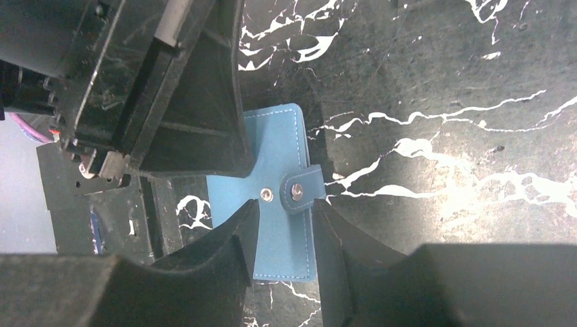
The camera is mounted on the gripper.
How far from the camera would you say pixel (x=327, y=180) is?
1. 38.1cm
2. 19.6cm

2

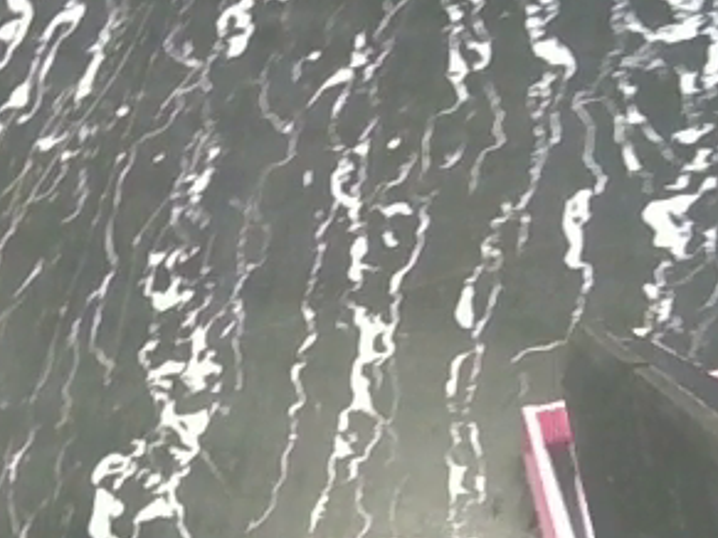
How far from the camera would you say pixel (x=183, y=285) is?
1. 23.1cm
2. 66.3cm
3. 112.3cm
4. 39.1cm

2

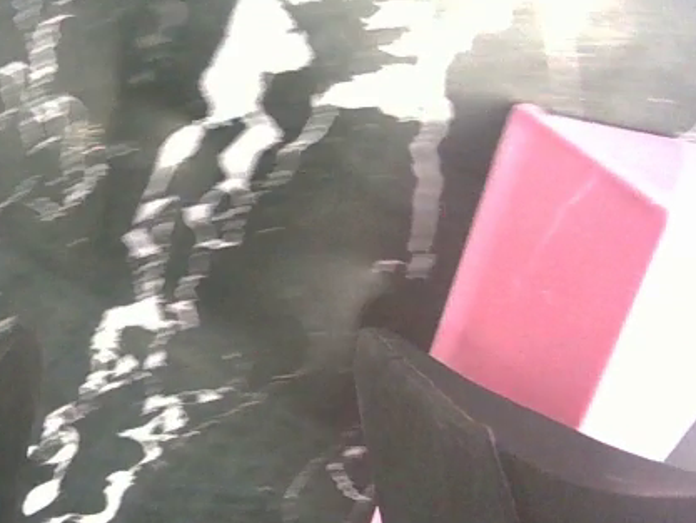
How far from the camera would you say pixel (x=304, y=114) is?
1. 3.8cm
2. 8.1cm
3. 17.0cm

3

